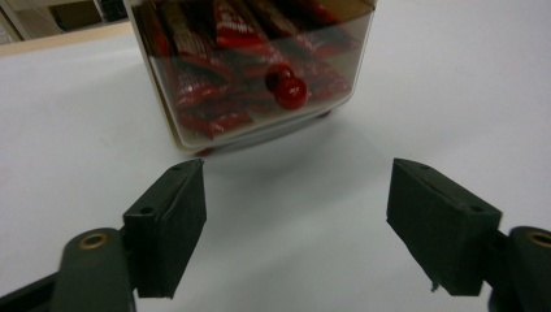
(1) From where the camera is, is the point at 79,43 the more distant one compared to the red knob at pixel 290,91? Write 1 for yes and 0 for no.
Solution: 1
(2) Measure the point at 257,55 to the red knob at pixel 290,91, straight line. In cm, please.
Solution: 2.6
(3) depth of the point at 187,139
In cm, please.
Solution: 16.1
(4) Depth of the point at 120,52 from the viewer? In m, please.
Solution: 0.282
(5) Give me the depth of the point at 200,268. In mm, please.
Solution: 143
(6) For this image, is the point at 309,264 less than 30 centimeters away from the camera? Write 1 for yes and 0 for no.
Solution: 1
